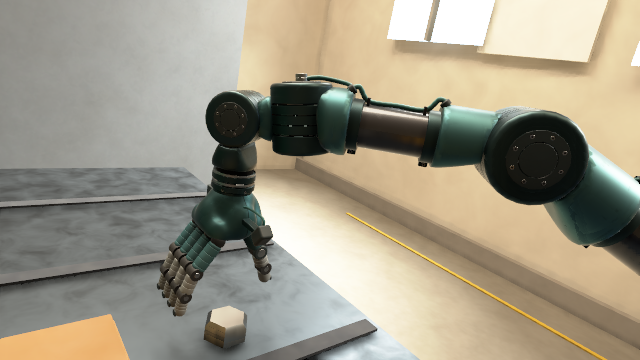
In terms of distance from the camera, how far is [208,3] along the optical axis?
221.3 cm

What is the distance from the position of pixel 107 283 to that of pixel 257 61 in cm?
395.0

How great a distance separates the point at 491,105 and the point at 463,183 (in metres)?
0.670

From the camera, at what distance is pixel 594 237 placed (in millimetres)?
455

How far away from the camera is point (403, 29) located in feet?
12.059

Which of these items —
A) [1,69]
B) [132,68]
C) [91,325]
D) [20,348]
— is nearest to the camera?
[20,348]

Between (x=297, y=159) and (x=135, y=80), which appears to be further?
(x=297, y=159)

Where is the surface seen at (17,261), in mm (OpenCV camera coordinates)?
(-529, 143, 703)

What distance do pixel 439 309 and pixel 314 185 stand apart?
2.368 metres

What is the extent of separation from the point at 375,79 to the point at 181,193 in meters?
3.328

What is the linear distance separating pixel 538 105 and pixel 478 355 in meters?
1.836

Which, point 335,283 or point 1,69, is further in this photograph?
point 335,283

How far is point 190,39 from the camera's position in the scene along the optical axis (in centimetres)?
221.5

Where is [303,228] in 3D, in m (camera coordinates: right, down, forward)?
(-0.135, 0.396, 3.278)

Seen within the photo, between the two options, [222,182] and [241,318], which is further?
[241,318]

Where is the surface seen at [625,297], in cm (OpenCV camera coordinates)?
(192.7, 74.1, 253.3)

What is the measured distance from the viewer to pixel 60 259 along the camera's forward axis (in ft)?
2.402

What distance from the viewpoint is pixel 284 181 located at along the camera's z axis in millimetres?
4488

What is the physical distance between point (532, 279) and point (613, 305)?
47.7 cm

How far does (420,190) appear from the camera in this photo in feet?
12.260

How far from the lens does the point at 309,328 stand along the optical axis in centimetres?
66.7

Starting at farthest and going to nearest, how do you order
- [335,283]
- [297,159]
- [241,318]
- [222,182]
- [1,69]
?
[297,159] > [335,283] > [1,69] > [241,318] > [222,182]

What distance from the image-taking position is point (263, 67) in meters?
4.410
